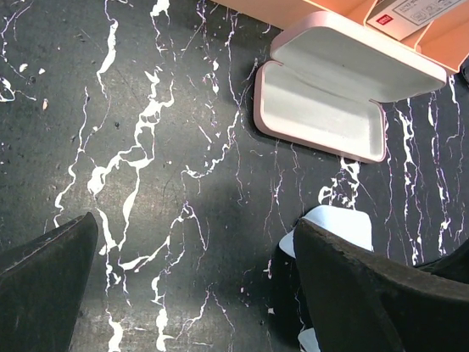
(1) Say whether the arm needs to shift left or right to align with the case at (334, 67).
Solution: right
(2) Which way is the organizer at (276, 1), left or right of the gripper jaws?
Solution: right
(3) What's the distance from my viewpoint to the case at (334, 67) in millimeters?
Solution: 308 millimetres
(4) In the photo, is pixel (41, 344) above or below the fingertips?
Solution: below
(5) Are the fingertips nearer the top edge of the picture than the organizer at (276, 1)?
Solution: no
